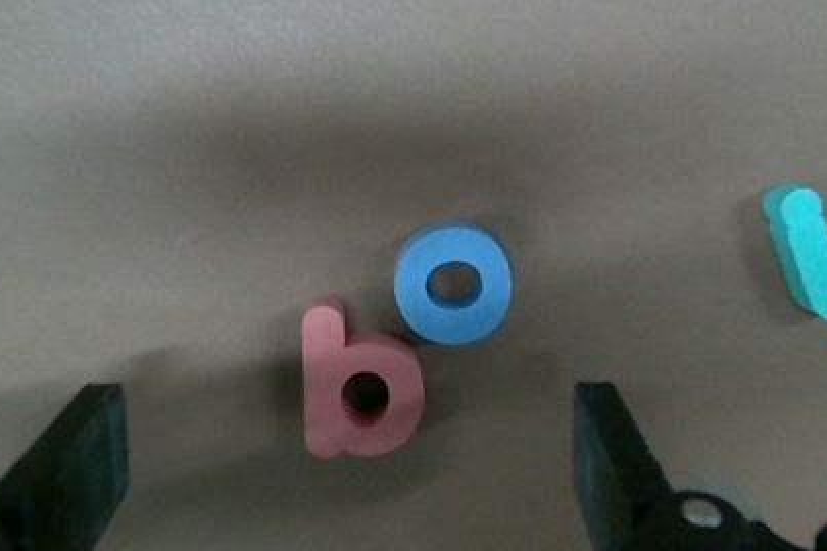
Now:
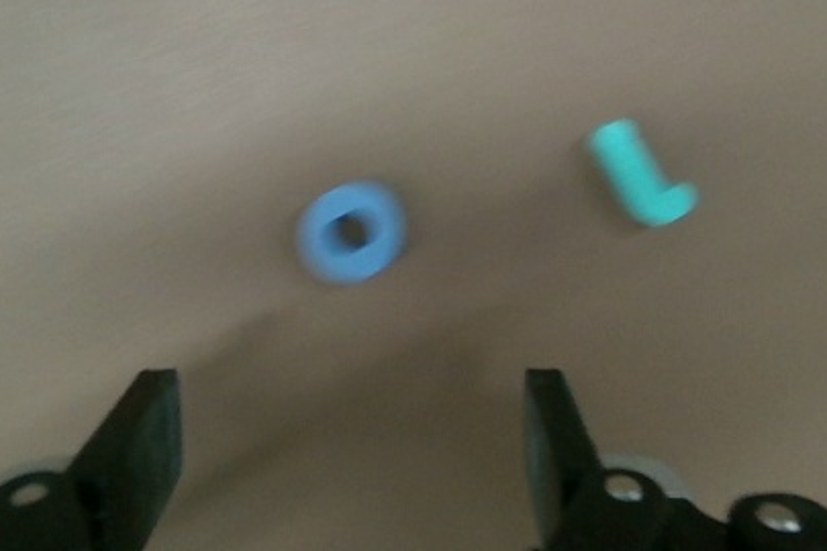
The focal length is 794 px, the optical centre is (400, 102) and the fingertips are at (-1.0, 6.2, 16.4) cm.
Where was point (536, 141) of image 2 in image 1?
[692, 193]
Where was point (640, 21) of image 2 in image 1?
out of view
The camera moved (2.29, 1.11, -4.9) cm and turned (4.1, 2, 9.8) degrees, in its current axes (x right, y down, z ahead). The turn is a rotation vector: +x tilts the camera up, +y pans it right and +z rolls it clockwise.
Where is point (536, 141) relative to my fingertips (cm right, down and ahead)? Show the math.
Same point in image 1: (692, 193)
Lens distortion: small
With the camera's turn undone = (692, 193) rotated by (-4.1, -2, -9.8) degrees = (679, 201)
Disparity in x = 679 - 536 = 143 px
Pixels from centre = 679 - 400 = 279 px
Depth = (focal length * move right - pixels from centre * move ahead) / disparity = (794 * 2.29 - 279 * (-4.9)) / 143 = (1818.26 - (-1367.1)) / 143 = 3185.36 / 143 = 22.3 cm
Right of the camera = (x - centre x) * depth / focal length = (536 - 400) * 22.3 / 794 = 3.8 cm
Down from the camera = (y - centre y) * depth / focal length = (141 - 102) * 22.3 / 794 = 1.1 cm
From the fingertips = (right, down, depth) - fingertips = (3.8, 1.1, 22.3) - (-1.0, 6.2, 16.4) = (4.8, -5.1, 5.9) cm
Would the fingertips close on that exact spot? no
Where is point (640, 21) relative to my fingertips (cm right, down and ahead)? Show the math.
Same point in image 1: out of view, so can't triangulate
Depth: about 22.7 cm
Right of the camera = (x - centre x) * depth / focal length = (640 - 400) * 22.7 / 794 = 6.9 cm
Down from the camera = (y - centre y) * depth / focal length = (21 - 102) * 22.7 / 794 = -2.3 cm
From the fingertips = (right, down, depth) - fingertips = (6.9, -2.3, 22.7) - (-1.0, 6.2, 16.4) = (7.9, -8.5, 6.3) cm
Would the fingertips close on that exact spot? no
